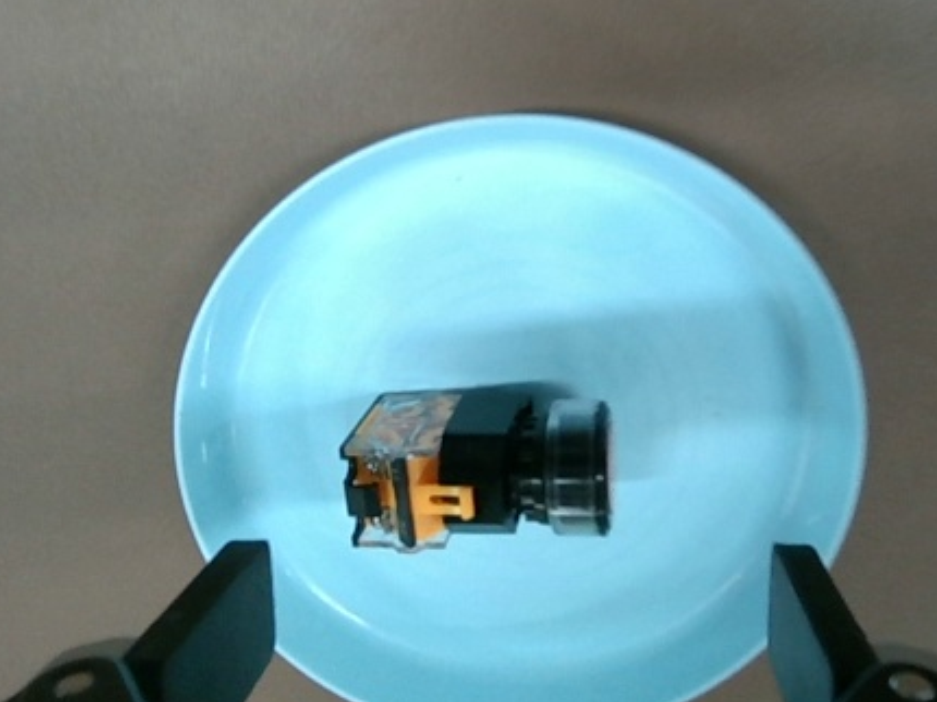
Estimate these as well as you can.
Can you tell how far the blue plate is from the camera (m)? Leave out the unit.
0.225
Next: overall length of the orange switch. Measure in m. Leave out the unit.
0.067
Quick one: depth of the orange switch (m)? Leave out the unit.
0.208
